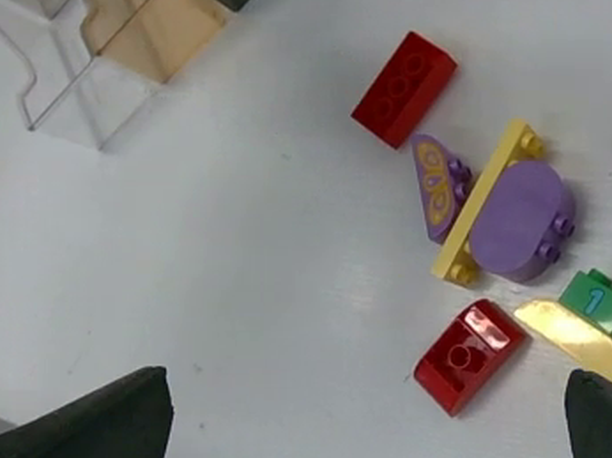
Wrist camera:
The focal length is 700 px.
[request] Listing them left to right as the camera sees them, which should I name first, the yellow bar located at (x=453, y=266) or the green lego located at (x=602, y=301)?
[reply] The yellow bar
[request] Would lifting the yellow bar straight up in the picture leave it on the right side of the image?
[reply] Yes
[request] If the green lego located at (x=602, y=301) were reflected across the gripper in the camera view, which side of the gripper would it end up on, left or right?
[reply] Left
